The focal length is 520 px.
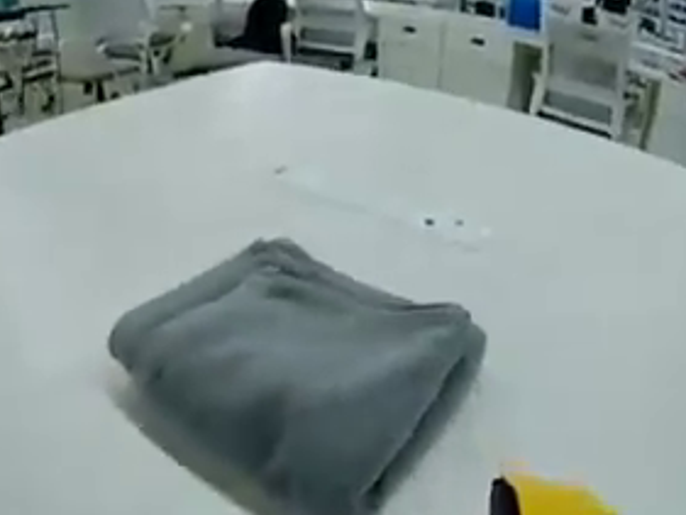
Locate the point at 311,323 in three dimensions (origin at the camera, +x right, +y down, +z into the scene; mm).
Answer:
(-20, 42, 332)

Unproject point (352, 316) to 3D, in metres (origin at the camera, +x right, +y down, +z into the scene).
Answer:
(0.007, 0.038, 0.341)

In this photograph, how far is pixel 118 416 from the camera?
0.285 m

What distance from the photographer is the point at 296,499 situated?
0.236 metres

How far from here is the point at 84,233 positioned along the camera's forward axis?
1.527 feet

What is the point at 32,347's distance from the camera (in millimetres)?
322

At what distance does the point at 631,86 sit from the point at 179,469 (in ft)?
9.146

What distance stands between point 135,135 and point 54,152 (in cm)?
12.8

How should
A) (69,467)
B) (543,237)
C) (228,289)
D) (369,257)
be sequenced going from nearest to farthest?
(69,467) < (228,289) < (369,257) < (543,237)

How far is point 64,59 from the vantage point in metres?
2.907

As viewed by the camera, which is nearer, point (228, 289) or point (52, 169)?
point (228, 289)

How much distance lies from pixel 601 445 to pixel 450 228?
0.941 feet

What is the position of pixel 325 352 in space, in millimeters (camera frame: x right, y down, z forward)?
(-9, 55, 299)

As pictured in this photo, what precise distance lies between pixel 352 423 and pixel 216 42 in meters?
3.237

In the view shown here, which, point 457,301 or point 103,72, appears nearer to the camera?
point 457,301

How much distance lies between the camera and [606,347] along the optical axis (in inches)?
15.43

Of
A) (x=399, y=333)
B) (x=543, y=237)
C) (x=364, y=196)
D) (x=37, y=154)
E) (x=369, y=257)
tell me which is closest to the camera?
(x=399, y=333)

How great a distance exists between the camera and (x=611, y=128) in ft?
7.615

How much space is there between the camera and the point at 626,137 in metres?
2.407

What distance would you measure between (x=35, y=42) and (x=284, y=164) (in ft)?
6.725

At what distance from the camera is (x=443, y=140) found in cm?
79.2

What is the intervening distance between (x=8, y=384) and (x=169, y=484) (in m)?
0.142
